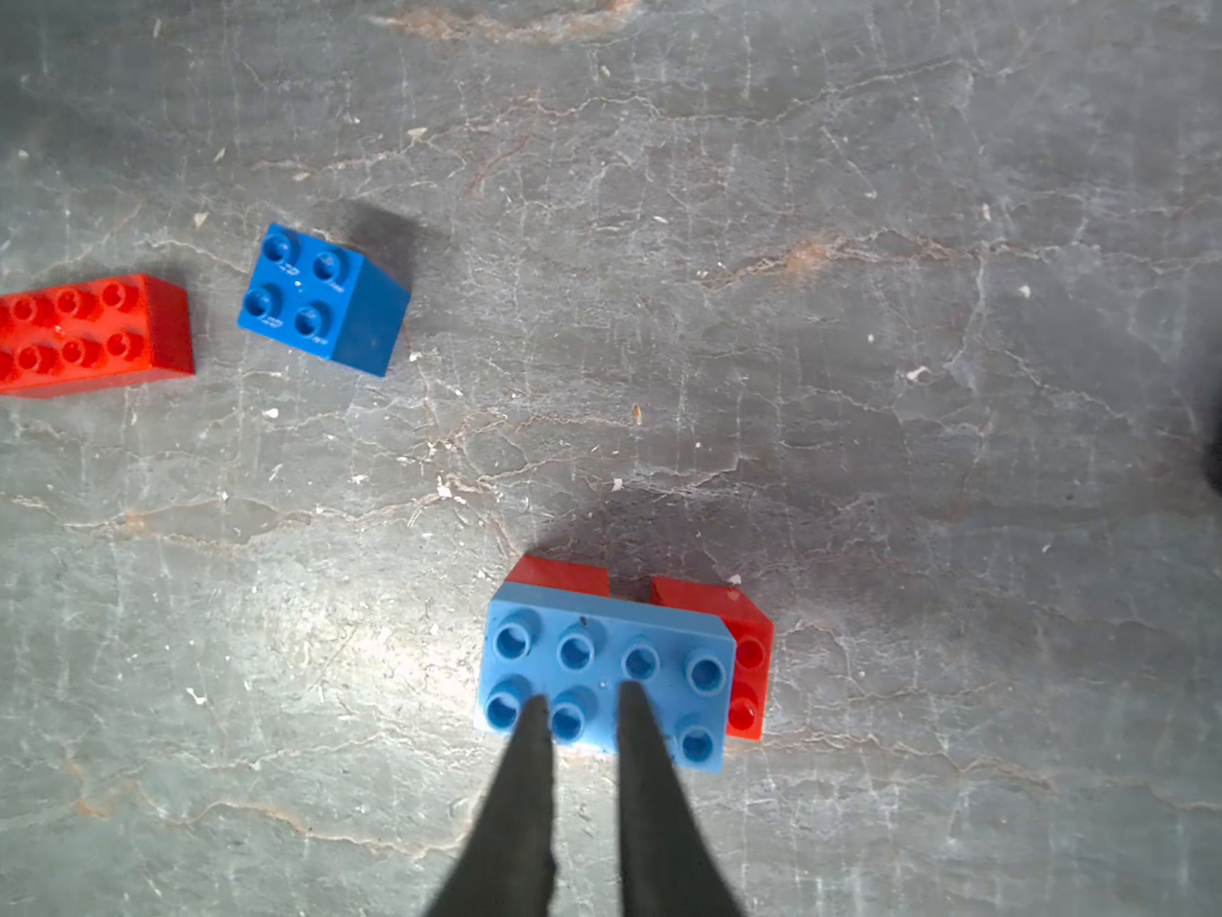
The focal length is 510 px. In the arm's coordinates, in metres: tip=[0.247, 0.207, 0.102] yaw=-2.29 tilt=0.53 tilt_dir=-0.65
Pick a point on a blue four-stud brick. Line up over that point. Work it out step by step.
Blue four-stud brick: pixel (324, 300)
Spot straight below the gripper: (588, 669)
Offset right in the image ≈ -0.082 m
Offset up in the image ≈ 0.095 m
Image right, in the arm's axes = (cos(yaw), sin(yaw)) = (cos(-2.29), sin(-2.29)) = (-0.659, -0.752)
Image up, in the arm's axes = (-sin(yaw), cos(yaw)) = (0.752, -0.659)
Move = offset right × image right + offset up × image up = -0.082 × (-0.659, -0.752) + 0.095 × (0.752, -0.659) = (0.125, -0.001) m
New position = tip + move = (0.247, 0.207) + (0.125, -0.001) = (0.372, 0.206) m
Distance to move = √(0.125² + (-0.001)²) = 0.125 m
Lined up to begin with (within 0.02 m)? 0.125 ≥ 0.02, so no
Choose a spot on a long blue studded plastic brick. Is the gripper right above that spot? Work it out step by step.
Long blue studded plastic brick: pixel (568, 644)
Spot straight below the gripper: (588, 669)
Offset right in the image ≈ -0.005 m
Offset up in the image ≈ 0.006 m
Image right, in the arm's axes = (cos(yaw), sin(yaw)) = (cos(-2.29), sin(-2.29)) = (-0.659, -0.752)
Image up, in the arm's axes = (-sin(yaw), cos(yaw)) = (0.752, -0.659)
Move = offset right × image right + offset up × image up = -0.005 × (-0.659, -0.752) + 0.006 × (0.752, -0.659) = (0.008, 0.000) m
New position = tip + move = (0.247, 0.207) + (0.008, 0.000) = (0.255, 0.207) m
Distance to move = √(0.008² + 0.000²) = 0.008 m
Lined up (within 0.02 m)? 0.008 < 0.02, so yes
